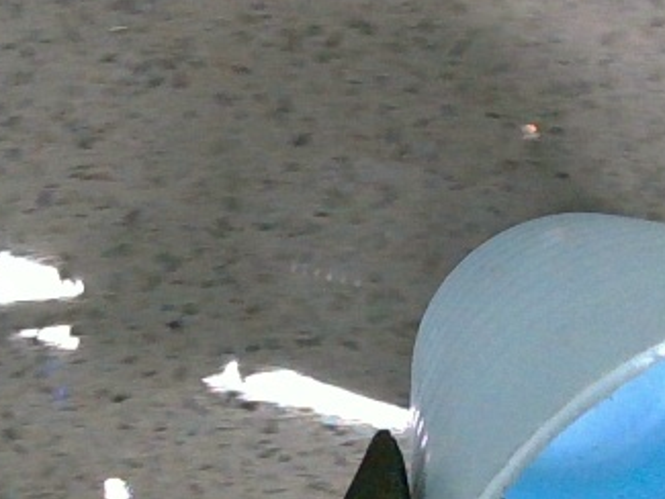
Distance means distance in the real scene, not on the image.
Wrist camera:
distance from pixel (369,54) to pixel (242,291) is roughly 51 mm
As the crow flies, pixel (99,336) to pixel (70,39) is 54 mm.
The vector from pixel (97,158) to pixel (559,11) has a length of 93 mm.
The z-distance from the camera to pixel (97,158) is 149 mm.
Looking through the camera, pixel (363,311) is about 164 mm away.
The picture puts pixel (242,291) at a depth of 158 mm.
Looking through the camera, pixel (70,39) is about 145 mm away.
Measured from the camera, pixel (369,54) is 156 mm away.
